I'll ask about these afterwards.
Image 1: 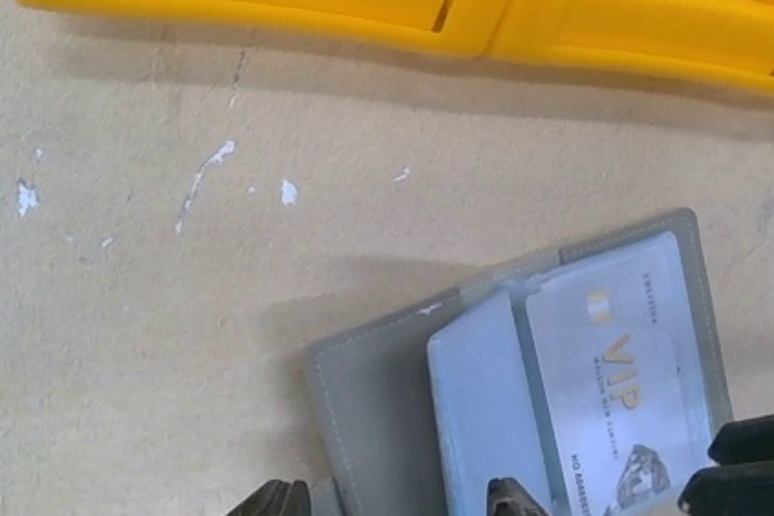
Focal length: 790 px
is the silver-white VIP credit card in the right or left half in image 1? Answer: right
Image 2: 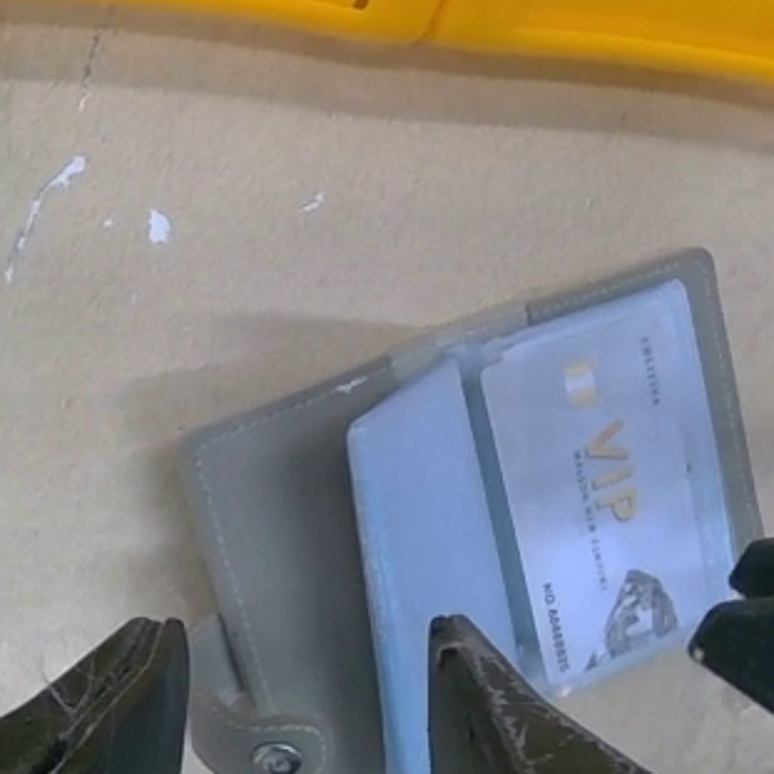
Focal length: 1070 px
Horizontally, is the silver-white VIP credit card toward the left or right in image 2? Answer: right
